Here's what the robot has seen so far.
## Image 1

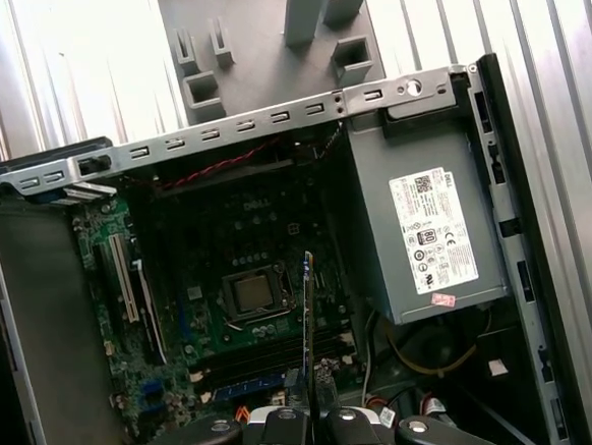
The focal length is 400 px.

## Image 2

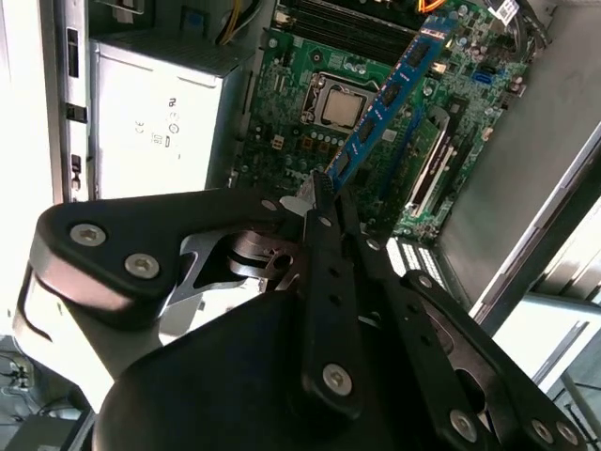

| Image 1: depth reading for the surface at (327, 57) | 419 mm |
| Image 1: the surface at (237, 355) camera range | 393 mm |
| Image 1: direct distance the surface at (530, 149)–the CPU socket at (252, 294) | 332 mm |
